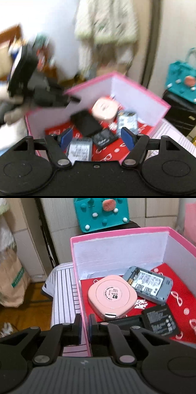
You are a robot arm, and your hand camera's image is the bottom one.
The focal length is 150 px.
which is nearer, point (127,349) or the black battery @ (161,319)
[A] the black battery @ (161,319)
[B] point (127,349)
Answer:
B
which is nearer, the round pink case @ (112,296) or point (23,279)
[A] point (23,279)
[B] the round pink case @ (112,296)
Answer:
B
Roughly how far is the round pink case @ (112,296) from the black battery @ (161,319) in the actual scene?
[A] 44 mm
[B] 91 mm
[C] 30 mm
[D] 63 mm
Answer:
B
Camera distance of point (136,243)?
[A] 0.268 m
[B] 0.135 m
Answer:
A
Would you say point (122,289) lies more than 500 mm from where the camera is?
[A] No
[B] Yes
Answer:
A
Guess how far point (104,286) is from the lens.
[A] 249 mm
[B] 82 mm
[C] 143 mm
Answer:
A
